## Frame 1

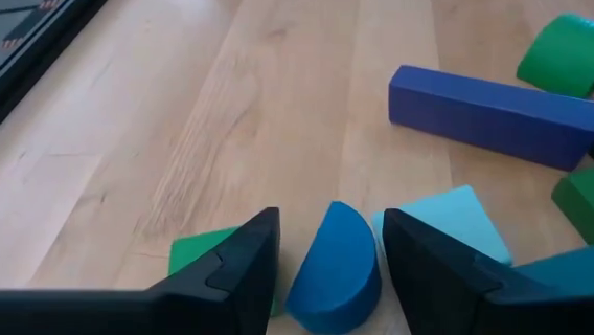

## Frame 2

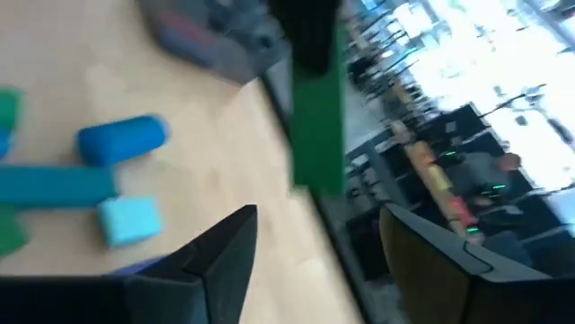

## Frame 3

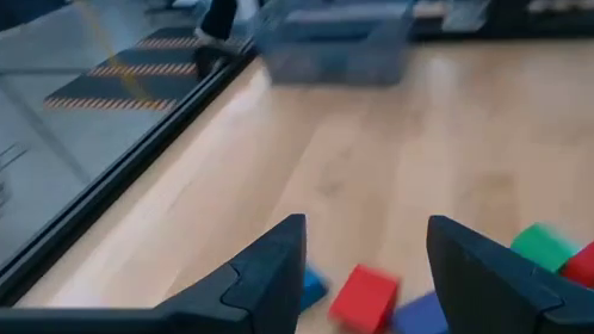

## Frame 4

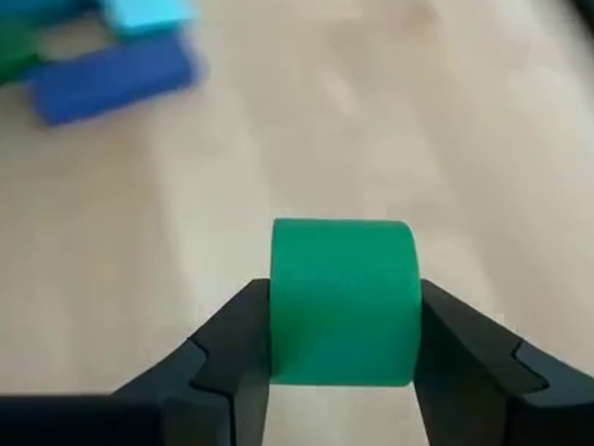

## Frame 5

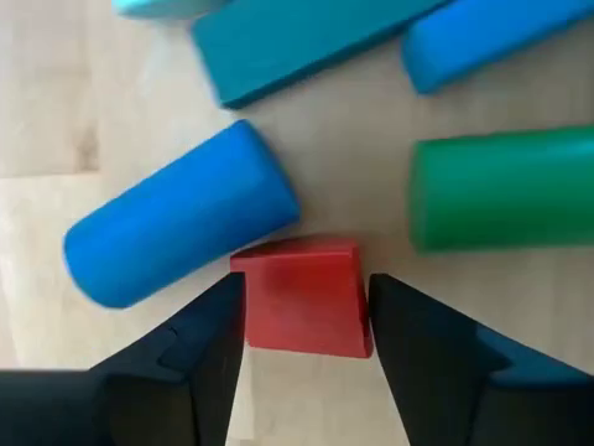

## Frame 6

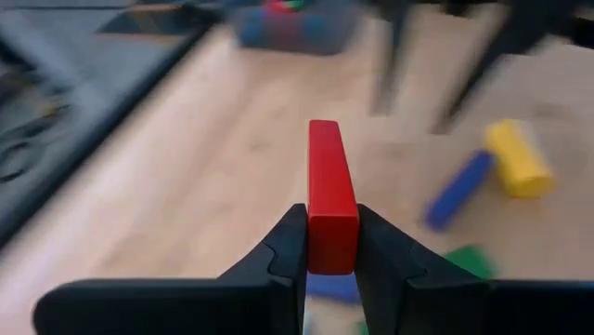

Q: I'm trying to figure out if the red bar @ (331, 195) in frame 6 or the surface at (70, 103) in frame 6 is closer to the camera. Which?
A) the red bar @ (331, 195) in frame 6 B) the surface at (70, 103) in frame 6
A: A)
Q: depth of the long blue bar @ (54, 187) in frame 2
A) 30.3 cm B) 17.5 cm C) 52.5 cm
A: B)
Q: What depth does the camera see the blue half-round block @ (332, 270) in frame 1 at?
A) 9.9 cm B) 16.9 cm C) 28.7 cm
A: A)
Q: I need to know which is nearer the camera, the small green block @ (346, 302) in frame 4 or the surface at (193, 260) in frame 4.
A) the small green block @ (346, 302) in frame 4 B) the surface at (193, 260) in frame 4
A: A)
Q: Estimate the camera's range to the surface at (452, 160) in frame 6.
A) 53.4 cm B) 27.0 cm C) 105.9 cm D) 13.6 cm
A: B)
